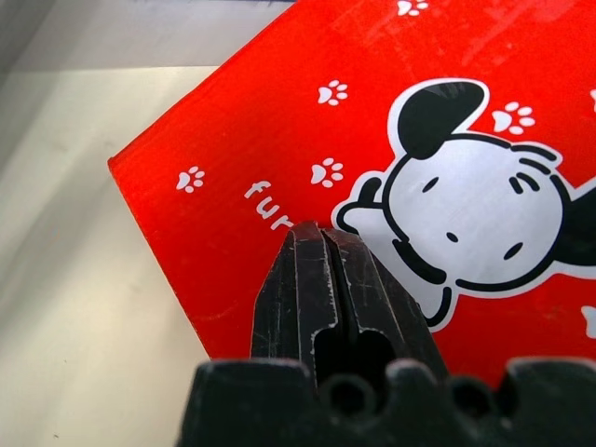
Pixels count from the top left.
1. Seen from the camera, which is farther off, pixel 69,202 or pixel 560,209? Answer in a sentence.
Of pixel 69,202 and pixel 560,209, the camera is farther from pixel 69,202.
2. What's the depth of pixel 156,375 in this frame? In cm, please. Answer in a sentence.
The camera is separated from pixel 156,375 by 17.3 centimetres.
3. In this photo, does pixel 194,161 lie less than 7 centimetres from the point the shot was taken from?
no
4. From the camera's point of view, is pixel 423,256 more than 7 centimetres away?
yes
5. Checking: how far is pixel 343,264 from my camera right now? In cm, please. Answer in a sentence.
By my estimate, pixel 343,264 is 7.4 centimetres from the camera.
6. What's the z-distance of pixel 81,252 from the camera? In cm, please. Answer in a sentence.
By my estimate, pixel 81,252 is 22.3 centimetres from the camera.
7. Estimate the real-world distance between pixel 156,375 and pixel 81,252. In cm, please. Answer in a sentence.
The distance from pixel 156,375 to pixel 81,252 is 9.8 centimetres.
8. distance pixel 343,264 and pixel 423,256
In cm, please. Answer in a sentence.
The actual distance between pixel 343,264 and pixel 423,256 is close to 3.8 centimetres.
